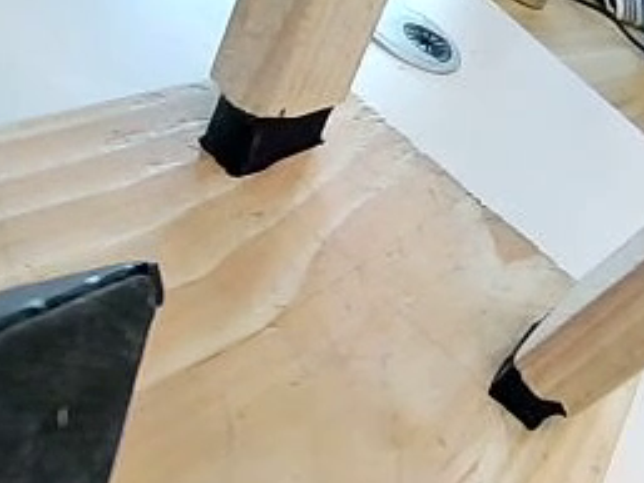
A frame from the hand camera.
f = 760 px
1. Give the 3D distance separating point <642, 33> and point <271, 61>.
23.3 in
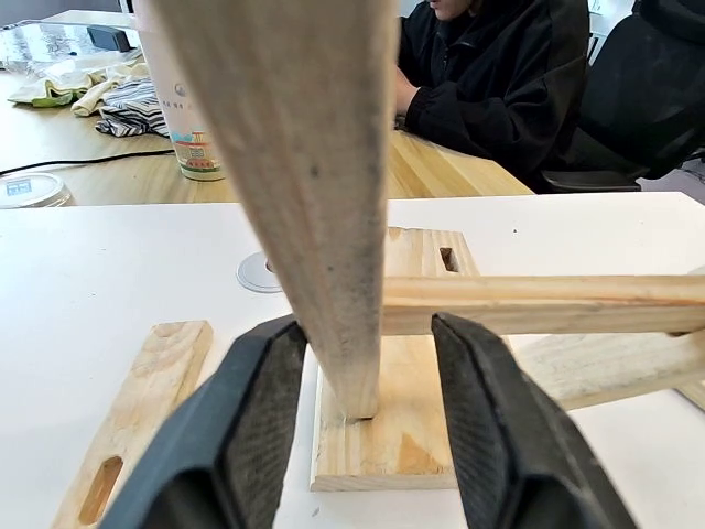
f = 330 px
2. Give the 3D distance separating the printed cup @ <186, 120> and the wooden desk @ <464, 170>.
15.5 in
